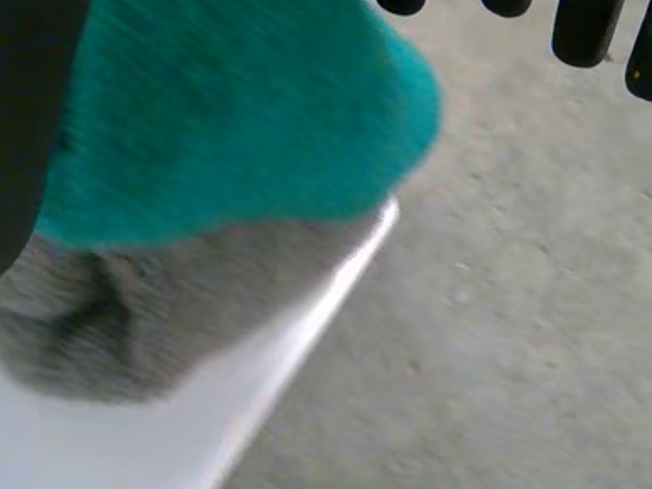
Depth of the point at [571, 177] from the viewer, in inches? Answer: The camera is 21.9 in from the point at [571, 177].
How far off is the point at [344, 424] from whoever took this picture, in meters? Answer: It's 0.692 m away.
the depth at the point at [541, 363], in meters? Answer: Roughly 0.612 m from the viewpoint.
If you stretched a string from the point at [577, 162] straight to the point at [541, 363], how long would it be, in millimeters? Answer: My estimate is 192 mm.
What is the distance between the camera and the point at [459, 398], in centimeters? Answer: I'd estimate 64.6 cm.
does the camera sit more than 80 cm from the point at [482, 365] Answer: No.
